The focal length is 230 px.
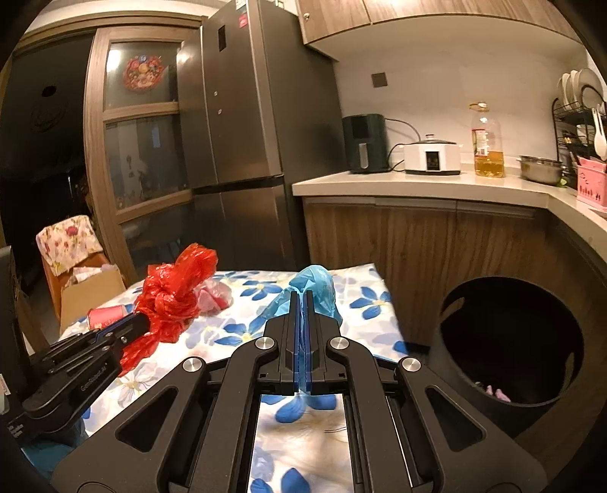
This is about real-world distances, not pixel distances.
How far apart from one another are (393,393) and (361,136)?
1128 mm

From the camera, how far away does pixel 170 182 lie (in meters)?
1.253

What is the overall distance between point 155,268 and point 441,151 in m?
0.984

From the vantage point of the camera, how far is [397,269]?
80.5 cm

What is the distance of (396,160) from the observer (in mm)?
1103

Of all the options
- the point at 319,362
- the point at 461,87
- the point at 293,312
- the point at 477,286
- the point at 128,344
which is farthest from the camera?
the point at 461,87

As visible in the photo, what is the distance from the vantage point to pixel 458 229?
0.621 m

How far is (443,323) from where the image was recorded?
0.258 meters

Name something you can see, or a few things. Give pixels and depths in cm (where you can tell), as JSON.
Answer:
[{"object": "round black bin", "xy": [508, 341]}, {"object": "crumpled blue plastic glove", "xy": [316, 292], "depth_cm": 13.6}, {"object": "fridge", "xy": [242, 132], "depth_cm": 84.7}, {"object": "counter", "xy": [417, 186], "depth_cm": 65.3}]

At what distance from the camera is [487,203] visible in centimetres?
53.3

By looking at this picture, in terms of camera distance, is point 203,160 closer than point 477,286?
No

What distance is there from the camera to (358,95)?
3.722ft

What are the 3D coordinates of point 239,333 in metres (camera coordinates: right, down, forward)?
(-0.097, 0.148, 0.338)

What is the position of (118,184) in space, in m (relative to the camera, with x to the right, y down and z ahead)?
(-1.012, -0.317, 0.962)

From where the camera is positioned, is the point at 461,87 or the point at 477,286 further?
the point at 461,87

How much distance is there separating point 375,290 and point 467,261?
455mm

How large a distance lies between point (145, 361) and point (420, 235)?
818mm

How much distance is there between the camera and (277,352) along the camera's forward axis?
0.264 feet
